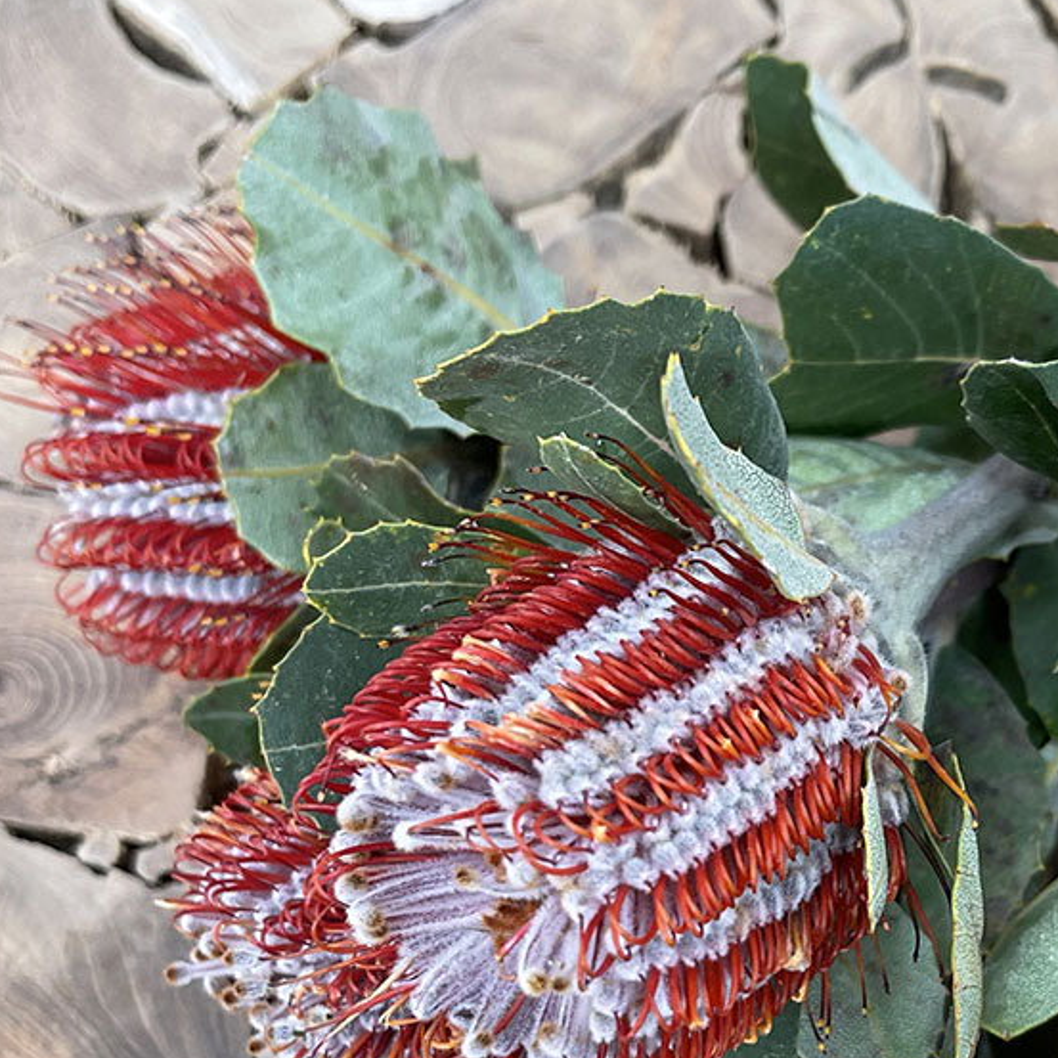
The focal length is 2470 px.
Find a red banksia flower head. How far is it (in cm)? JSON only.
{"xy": [555, 835], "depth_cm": 37.4}
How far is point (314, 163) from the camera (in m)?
0.46
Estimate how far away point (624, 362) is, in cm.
40.4
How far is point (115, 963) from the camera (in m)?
0.53
